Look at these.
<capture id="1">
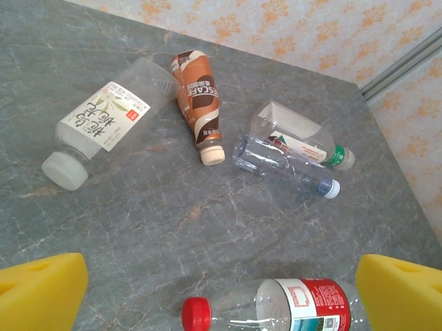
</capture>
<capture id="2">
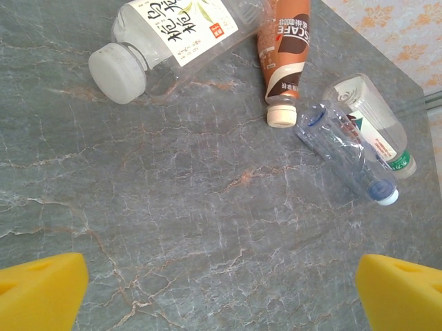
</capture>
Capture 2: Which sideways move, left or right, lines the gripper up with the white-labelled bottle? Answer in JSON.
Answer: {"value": "right"}
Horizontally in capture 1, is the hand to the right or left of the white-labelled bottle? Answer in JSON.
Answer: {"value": "right"}
